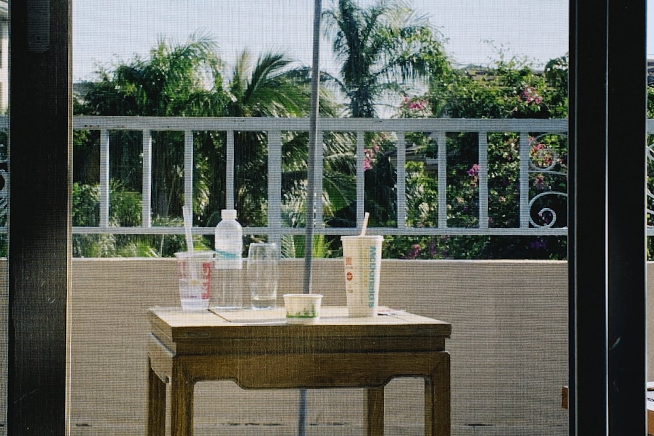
A ruler laid along the mcdonald's paper cup @ 361,273 would read about 0.18 m.
The estimated width of the mcdonald's paper cup @ 361,273 is 0.08 m.
In reality, the plastic water bottle @ 228,261 is 0.06 m wide.
From where the picture was taken, the tall drinking glass @ 263,274 is about 2.74 m away.
In real life, the plastic water bottle @ 228,261 is about 0.22 m long.
The longest side of the tall drinking glass @ 263,274 is approximately 0.15 m.
